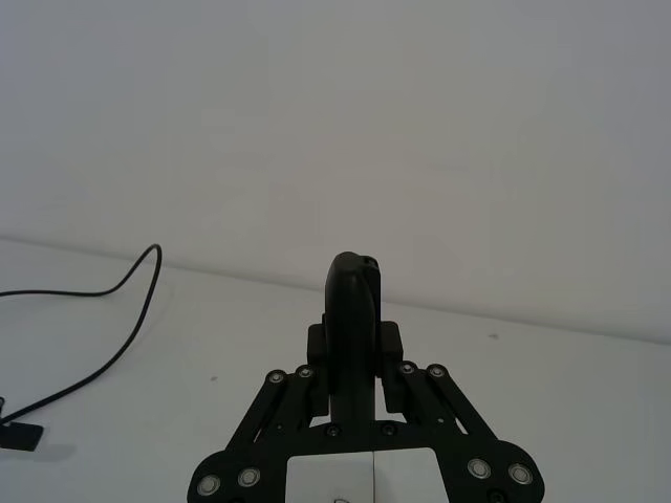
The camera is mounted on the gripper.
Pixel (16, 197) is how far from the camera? 56.9 centimetres.
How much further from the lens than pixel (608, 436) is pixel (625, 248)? 11.8 centimetres.
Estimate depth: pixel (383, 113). 41.7 centimetres.
